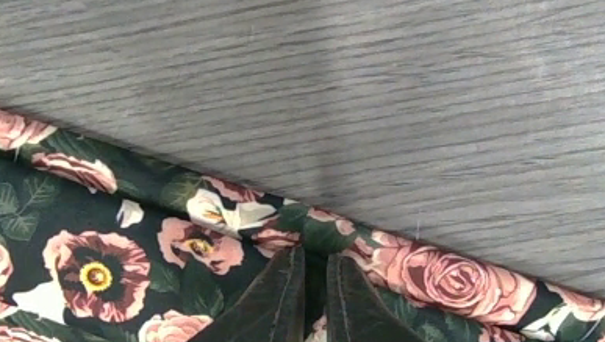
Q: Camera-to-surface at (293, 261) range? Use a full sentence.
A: The z-distance from the camera to the surface at (293, 261) is 5.4 inches.
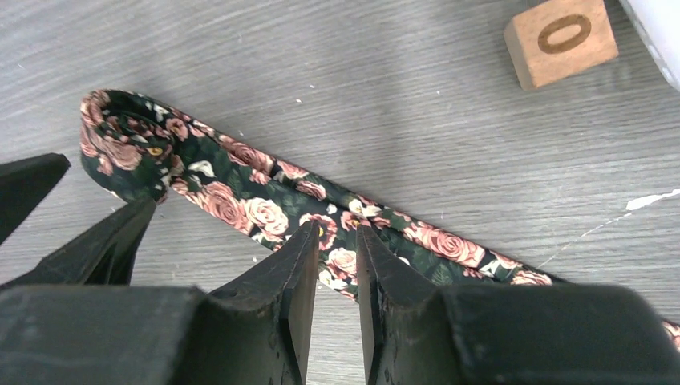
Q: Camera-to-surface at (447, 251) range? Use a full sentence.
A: The z-distance from the camera to the surface at (447, 251) is 7.7 inches.
